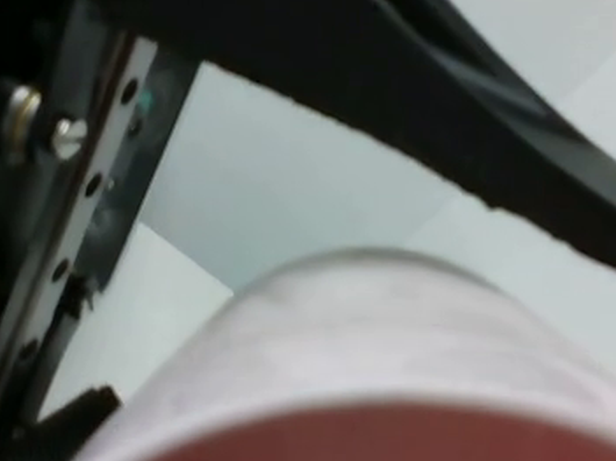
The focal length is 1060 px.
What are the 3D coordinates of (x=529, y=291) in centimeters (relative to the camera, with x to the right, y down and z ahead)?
(19.2, 5.4, 93.8)

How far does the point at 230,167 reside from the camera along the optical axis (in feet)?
3.767

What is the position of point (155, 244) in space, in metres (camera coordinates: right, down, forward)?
(-0.169, 0.015, 1.166)

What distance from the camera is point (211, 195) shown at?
3.825ft

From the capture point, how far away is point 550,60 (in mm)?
973

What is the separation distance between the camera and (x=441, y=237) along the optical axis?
109.1 centimetres

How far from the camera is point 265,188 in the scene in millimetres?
1160

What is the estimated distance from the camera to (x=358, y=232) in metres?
1.183

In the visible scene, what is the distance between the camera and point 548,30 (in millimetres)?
961

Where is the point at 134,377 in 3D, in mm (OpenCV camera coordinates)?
(-152, 130, 918)

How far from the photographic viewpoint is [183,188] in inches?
45.81

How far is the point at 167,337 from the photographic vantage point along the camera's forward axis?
3.349ft
